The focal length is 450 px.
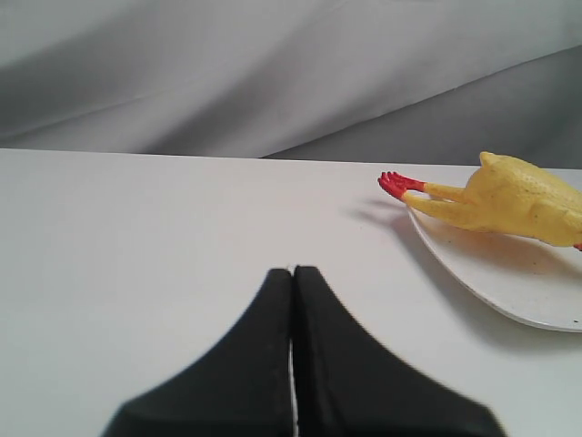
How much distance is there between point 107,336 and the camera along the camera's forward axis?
0.364 metres

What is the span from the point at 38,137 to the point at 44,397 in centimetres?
71.2

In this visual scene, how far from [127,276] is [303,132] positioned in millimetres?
556

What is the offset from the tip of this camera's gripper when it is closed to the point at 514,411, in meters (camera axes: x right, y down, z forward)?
(0.158, 0.119, 0.202)

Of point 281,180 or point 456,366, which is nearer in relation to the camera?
point 456,366

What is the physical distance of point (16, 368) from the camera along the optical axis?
33.3 cm

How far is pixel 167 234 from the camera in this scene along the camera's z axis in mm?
501

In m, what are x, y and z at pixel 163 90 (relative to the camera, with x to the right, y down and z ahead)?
(-0.238, -0.203, 0.848)

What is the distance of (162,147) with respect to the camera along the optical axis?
913 millimetres

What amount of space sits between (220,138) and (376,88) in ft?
1.063

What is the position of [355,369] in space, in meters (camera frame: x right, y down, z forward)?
(0.010, 0.026, 0.068)

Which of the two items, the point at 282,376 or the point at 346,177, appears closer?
the point at 282,376

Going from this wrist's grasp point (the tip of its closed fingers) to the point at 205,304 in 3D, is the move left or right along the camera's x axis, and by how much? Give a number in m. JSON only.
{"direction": "left", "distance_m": 0.076}

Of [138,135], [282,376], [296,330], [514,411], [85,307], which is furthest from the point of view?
[138,135]

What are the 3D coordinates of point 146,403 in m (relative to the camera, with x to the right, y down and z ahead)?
(-0.018, 0.026, 0.058)

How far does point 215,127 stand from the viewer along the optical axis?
35.21 inches

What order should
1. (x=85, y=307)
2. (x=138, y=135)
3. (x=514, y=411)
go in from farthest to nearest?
(x=138, y=135)
(x=85, y=307)
(x=514, y=411)

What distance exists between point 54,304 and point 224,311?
0.148 meters

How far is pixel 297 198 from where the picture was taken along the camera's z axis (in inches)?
23.36

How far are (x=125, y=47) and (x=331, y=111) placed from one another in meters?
0.398

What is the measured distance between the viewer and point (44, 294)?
0.406m

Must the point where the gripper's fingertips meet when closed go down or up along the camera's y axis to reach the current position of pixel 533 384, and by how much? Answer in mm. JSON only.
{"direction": "down", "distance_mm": 109}

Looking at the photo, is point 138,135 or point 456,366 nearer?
point 456,366

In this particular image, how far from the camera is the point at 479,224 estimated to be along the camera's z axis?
46.7 cm

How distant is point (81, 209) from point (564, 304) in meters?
0.526

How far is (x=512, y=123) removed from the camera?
3.034ft

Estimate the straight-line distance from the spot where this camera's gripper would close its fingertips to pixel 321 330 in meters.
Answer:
0.038
